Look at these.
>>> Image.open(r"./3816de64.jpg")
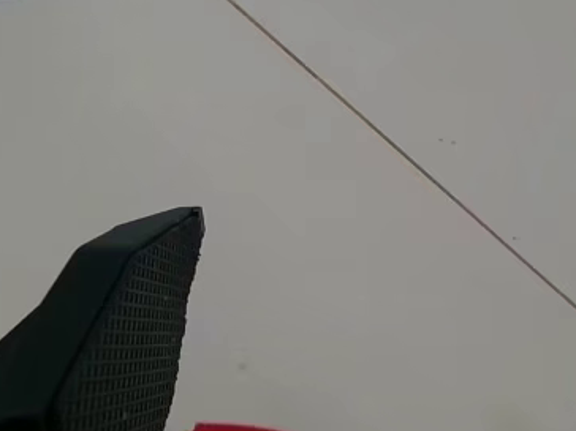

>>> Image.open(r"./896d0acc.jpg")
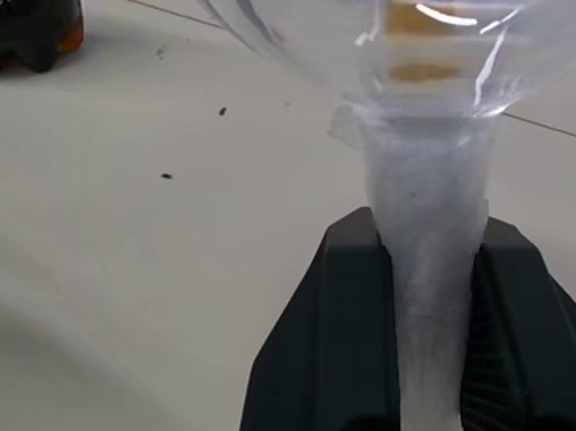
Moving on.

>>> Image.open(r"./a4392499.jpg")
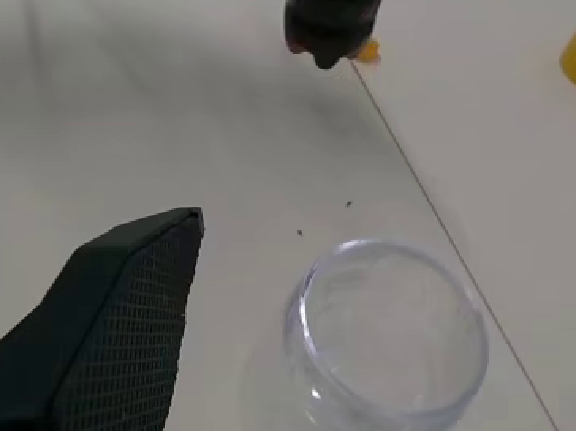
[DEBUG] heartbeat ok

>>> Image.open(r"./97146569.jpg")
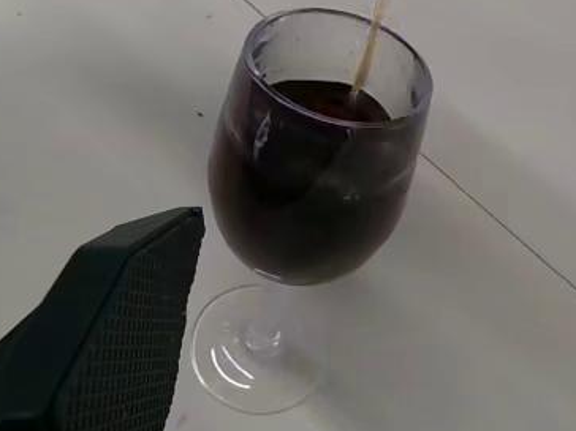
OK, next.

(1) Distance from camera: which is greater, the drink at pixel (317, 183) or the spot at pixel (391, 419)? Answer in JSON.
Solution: {"result": "spot at pixel (391, 419)"}
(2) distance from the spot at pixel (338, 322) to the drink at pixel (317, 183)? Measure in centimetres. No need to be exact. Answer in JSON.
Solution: {"result_cm": 15}
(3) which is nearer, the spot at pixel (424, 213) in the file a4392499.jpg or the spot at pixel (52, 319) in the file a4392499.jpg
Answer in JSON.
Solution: {"result": "spot at pixel (52, 319) in the file a4392499.jpg"}
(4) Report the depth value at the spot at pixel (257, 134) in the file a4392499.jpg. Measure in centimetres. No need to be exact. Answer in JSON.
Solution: {"result_cm": 46}
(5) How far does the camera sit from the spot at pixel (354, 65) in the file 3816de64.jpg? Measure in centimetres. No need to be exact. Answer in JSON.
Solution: {"result_cm": 42}
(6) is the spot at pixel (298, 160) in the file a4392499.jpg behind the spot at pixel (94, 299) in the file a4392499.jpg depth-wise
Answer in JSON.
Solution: {"result": true}
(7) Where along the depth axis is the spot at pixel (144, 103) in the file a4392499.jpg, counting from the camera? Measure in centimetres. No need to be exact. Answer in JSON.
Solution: {"result_cm": 45}
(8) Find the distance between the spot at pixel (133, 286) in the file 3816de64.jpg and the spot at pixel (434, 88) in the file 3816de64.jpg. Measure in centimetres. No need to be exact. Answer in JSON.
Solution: {"result_cm": 35}
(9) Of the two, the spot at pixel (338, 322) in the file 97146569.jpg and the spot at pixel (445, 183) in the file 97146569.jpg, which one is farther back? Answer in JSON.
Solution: {"result": "spot at pixel (445, 183) in the file 97146569.jpg"}
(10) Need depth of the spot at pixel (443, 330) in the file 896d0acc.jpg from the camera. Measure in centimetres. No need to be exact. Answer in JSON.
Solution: {"result_cm": 8}
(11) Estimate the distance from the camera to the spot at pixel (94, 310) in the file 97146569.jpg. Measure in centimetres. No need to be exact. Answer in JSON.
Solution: {"result_cm": 7}
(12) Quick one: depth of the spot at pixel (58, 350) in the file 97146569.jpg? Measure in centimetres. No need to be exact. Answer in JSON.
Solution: {"result_cm": 7}
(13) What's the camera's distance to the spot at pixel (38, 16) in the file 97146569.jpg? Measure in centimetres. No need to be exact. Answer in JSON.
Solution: {"result_cm": 44}
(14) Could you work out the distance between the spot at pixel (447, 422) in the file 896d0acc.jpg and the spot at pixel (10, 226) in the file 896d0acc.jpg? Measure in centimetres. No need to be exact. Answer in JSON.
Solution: {"result_cm": 17}
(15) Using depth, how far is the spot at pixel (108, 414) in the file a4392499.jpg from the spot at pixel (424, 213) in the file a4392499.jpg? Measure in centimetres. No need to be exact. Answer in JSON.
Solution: {"result_cm": 40}
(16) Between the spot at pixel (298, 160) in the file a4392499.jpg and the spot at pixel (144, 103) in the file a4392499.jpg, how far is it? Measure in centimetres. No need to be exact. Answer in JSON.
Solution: {"result_cm": 12}
